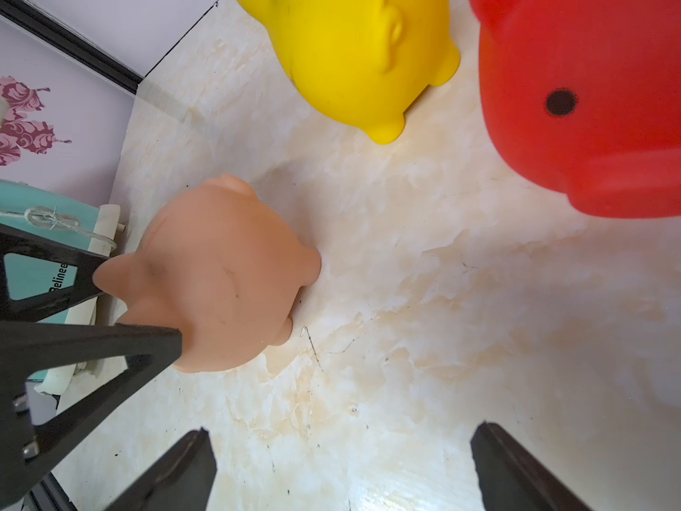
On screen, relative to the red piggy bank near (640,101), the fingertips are lower.
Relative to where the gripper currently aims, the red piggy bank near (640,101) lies 74 mm right and 88 mm up.
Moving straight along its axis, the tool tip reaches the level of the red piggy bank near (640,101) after 26 mm.
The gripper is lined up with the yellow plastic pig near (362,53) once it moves 8 mm right and 108 mm up.
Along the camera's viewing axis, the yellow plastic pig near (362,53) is 157 mm out.
